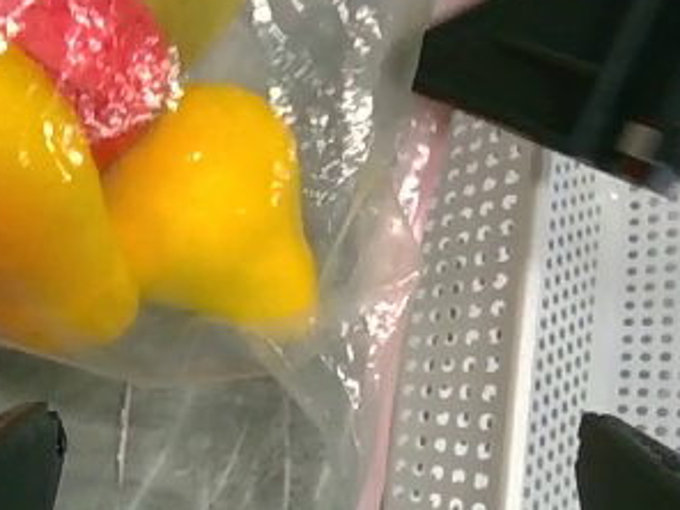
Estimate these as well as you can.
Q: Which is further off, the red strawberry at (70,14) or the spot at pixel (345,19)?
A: The spot at pixel (345,19), I'd say.
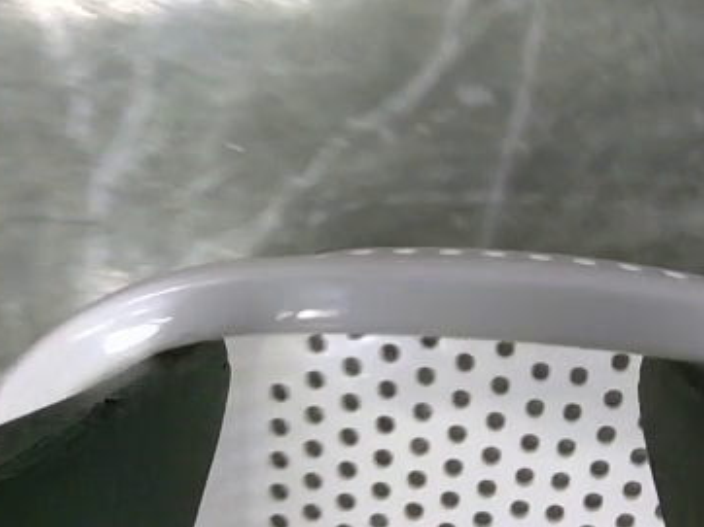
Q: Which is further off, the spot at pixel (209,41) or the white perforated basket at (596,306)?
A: The spot at pixel (209,41), I'd say.
